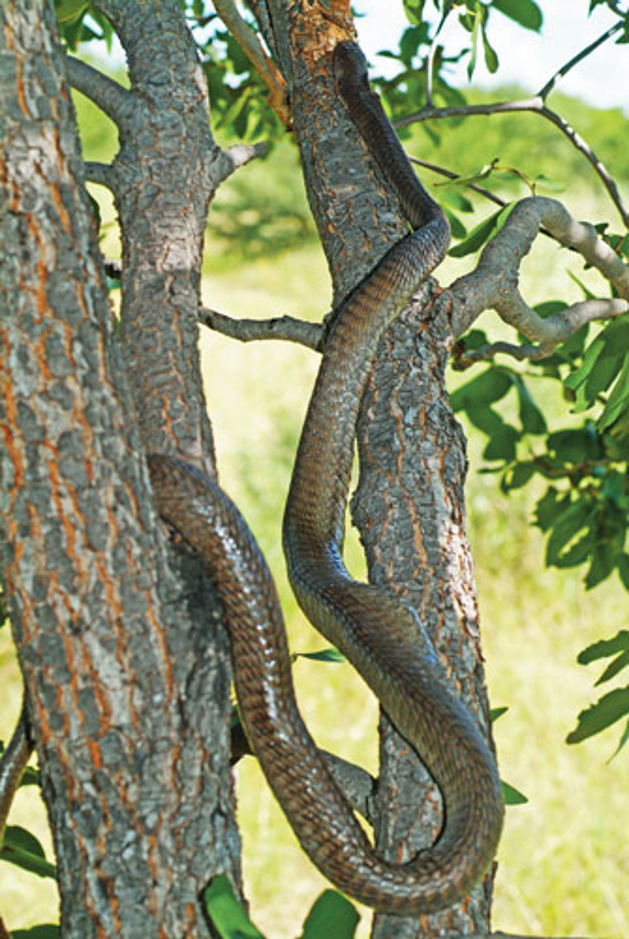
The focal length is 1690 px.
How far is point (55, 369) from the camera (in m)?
1.006
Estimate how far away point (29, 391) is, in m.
1.006
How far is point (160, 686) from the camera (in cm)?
104.2
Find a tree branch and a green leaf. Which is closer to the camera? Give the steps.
Tree branch: pixel (265, 329), depth ≈ 138.2 cm
Green leaf: pixel (566, 530), depth ≈ 167.1 cm
Compare the depths: 138.2 < 167.1
Answer: tree branch
